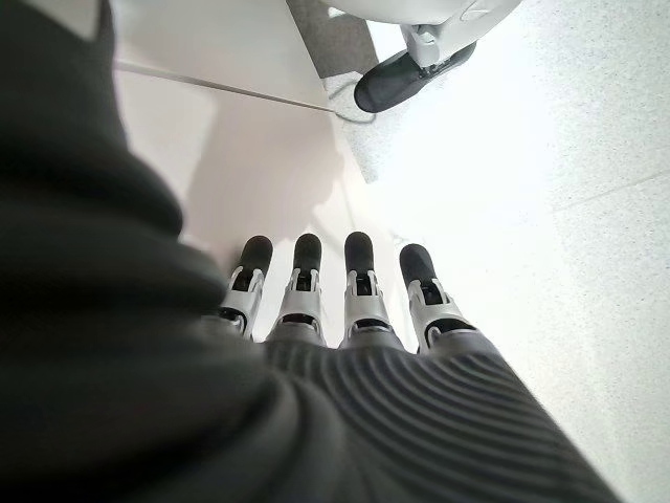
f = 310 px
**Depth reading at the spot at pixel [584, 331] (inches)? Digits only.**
20.8

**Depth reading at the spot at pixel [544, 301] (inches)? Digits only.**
21.0

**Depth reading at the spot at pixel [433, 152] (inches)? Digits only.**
19.7

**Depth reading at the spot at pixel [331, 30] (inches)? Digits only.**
19.2

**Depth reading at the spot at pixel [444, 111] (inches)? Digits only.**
18.8

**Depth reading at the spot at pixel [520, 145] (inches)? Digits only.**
18.3

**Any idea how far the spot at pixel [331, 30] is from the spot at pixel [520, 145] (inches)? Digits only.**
13.3

